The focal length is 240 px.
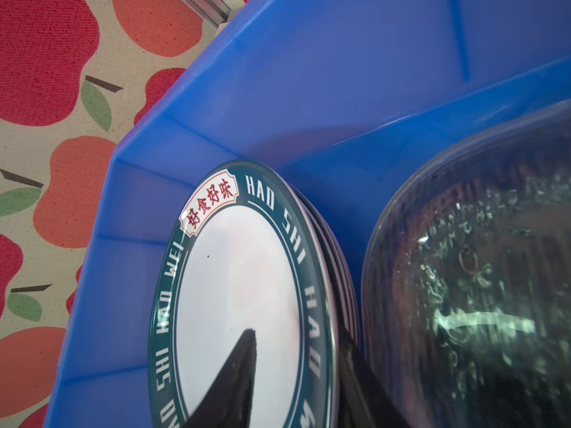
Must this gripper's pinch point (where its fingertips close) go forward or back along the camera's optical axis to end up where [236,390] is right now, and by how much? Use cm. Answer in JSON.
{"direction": "back", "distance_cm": 2.1}

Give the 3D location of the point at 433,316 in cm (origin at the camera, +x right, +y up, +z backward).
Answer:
(5.9, -3.8, -9.5)

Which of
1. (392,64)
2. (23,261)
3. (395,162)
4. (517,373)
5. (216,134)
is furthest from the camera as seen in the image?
(23,261)

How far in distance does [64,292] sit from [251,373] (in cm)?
53.8

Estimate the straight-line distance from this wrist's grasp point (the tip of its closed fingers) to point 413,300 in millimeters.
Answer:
53

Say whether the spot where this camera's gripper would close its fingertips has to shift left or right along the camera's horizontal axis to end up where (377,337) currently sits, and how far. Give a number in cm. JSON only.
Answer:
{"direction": "right", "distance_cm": 3.7}

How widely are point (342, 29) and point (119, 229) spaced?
8.45 inches

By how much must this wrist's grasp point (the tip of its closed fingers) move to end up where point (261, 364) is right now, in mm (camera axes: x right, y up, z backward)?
(-15, -31, -40)

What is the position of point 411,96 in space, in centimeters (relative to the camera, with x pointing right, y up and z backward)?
(6.5, 5.7, -11.9)

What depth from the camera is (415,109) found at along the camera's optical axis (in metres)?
0.13

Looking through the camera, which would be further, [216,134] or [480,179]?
[216,134]

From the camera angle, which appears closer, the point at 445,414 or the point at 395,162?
the point at 445,414

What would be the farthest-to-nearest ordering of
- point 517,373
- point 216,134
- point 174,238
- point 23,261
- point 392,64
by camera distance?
point 23,261 > point 174,238 > point 216,134 > point 392,64 > point 517,373

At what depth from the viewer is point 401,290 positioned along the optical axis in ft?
0.34

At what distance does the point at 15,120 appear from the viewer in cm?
33.4

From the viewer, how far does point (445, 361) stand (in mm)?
89

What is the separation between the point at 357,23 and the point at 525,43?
68mm

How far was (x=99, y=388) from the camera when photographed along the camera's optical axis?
182 mm

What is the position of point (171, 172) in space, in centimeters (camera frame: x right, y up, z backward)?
(-10.4, 3.6, -22.3)

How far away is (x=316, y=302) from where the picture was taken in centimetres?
9.2

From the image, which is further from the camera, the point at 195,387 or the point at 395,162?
the point at 195,387

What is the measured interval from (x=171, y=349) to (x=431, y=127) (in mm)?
226

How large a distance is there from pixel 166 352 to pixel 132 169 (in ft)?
0.47

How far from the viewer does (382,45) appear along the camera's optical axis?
96 mm

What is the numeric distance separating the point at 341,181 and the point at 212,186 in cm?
8.9

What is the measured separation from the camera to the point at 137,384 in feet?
0.65

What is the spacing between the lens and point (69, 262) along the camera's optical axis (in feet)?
1.45
